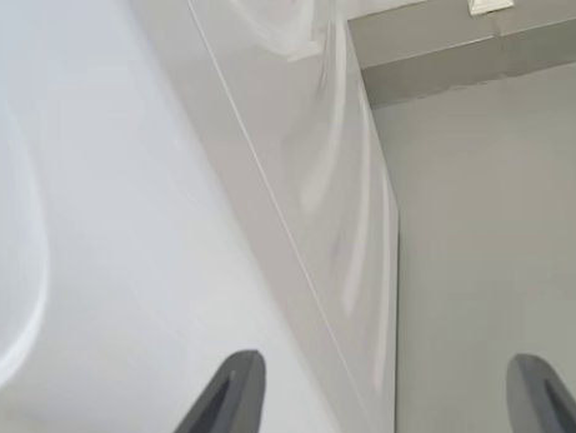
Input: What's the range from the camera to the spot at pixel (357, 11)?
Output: 106.4 cm.
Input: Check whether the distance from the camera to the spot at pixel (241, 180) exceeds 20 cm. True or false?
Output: True.
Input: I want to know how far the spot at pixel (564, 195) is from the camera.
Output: 69.1 cm.
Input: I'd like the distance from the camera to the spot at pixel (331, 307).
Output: 39.4 cm.
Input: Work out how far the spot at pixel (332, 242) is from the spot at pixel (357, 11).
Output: 74.1 cm.
